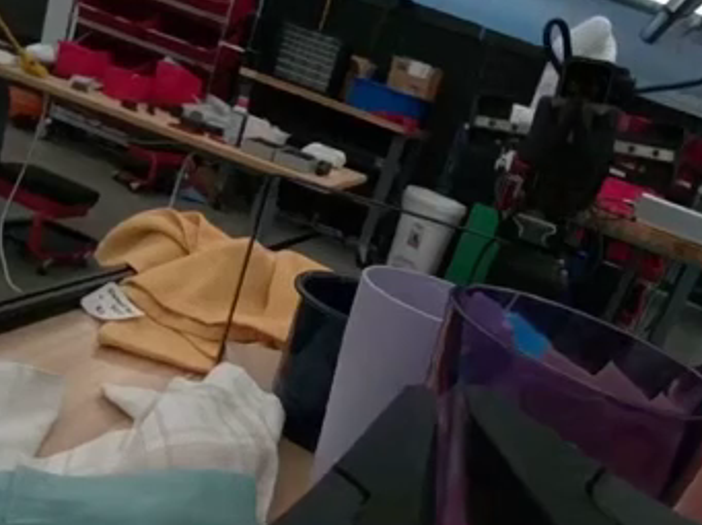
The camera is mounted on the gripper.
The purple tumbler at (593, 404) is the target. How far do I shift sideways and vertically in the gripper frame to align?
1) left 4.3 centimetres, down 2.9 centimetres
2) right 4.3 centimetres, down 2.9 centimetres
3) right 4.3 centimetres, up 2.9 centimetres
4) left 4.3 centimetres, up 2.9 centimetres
2

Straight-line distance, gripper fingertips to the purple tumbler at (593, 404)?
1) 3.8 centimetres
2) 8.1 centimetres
2

